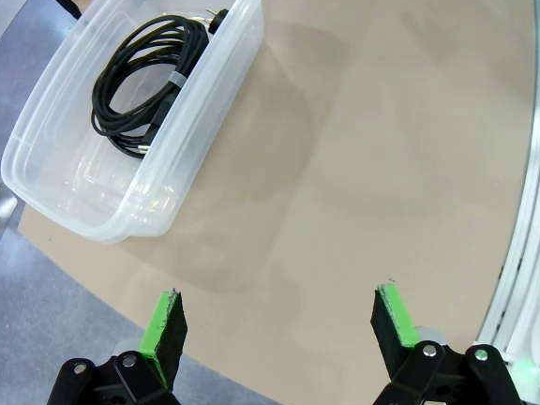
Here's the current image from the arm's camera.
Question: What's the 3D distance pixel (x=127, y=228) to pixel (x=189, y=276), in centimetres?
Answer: It's about 11.5 cm.

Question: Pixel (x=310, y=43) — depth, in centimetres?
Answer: 39.1 cm.

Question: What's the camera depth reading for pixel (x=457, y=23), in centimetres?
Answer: It's 36.8 cm away.

